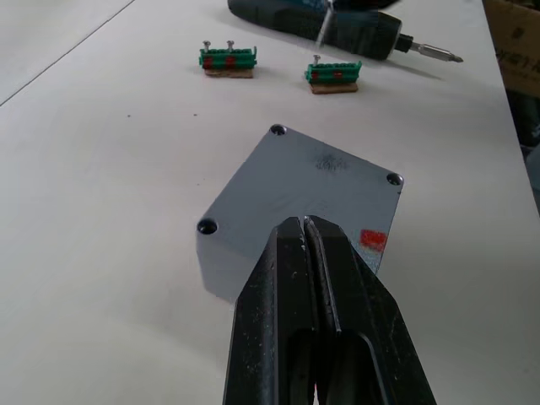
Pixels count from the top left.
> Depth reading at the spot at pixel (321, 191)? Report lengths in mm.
143 mm.
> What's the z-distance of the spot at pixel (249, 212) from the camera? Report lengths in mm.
134 mm.
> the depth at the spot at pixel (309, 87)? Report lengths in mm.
287 mm.
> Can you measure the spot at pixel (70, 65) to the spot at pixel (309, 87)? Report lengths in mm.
198 mm.
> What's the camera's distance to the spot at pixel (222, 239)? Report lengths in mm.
126 mm.
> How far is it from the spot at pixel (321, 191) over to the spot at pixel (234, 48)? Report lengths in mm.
223 mm.
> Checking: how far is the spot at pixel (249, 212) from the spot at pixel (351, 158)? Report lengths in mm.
57 mm.
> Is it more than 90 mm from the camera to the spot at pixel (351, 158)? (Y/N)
Y.
